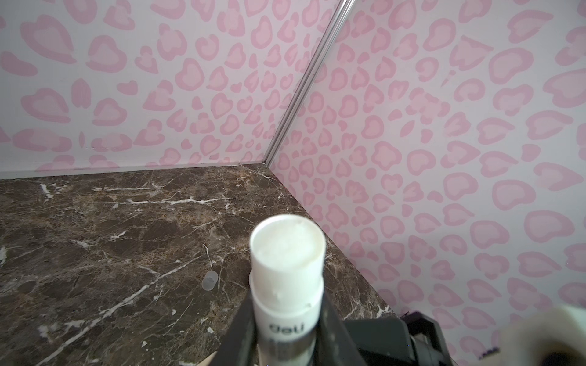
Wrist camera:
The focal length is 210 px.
Q1. Do you think the surface at [320, 29] or the surface at [184, 321] is closer to the camera?
A1. surface at [184, 321]

Q2. Do you think the surface at [142, 15] or the surface at [416, 211] is closer to the camera?
A2. surface at [142, 15]

Q3. Do you think the surface at [267, 289] or the surface at [448, 138] is closer to the camera?
A3. surface at [267, 289]

Q4. Does the surface at [213, 292] sit beyond the 30 cm mark from the camera? Yes or no?
A4. yes

